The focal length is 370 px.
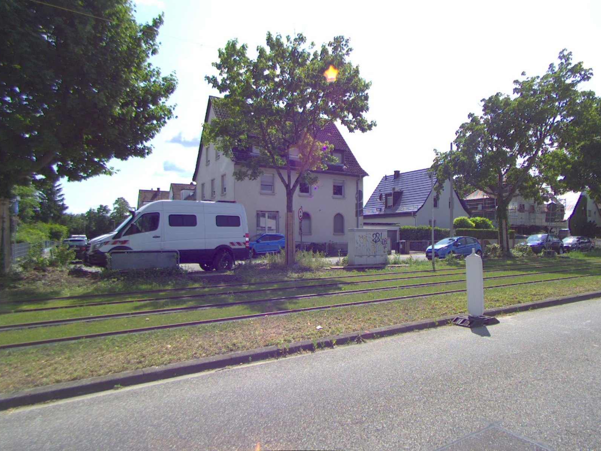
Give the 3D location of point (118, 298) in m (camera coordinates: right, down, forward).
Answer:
(-4.85, 1.88, 9.91)

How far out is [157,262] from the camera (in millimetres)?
12416

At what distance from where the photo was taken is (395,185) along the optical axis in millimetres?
44703

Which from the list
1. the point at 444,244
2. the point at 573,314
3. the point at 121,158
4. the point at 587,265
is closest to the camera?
the point at 573,314

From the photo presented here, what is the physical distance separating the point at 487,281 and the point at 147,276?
11199 millimetres

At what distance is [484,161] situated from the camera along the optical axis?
21568 mm

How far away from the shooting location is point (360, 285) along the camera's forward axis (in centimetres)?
1151

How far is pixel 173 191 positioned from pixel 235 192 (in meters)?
43.6

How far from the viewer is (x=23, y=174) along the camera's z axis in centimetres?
1084

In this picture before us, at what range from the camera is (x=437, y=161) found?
2779 cm

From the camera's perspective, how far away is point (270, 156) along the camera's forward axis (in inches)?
648

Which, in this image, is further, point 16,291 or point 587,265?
point 587,265

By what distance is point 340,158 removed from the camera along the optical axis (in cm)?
3288

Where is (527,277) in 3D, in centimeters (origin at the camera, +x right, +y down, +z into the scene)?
(801, 176, 1296)

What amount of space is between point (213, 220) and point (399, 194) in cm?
3310

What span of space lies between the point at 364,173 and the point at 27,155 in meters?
25.7

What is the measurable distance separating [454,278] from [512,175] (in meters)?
16.6

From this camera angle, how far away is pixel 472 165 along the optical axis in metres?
21.7

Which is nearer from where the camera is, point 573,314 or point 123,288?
point 573,314

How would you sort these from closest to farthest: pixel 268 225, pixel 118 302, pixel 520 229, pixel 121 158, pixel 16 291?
pixel 118 302
pixel 16 291
pixel 121 158
pixel 268 225
pixel 520 229

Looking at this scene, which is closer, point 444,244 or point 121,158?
point 121,158

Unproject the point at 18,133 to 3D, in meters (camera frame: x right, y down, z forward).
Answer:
(-7.78, -2.44, 10.32)

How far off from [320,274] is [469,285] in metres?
8.16
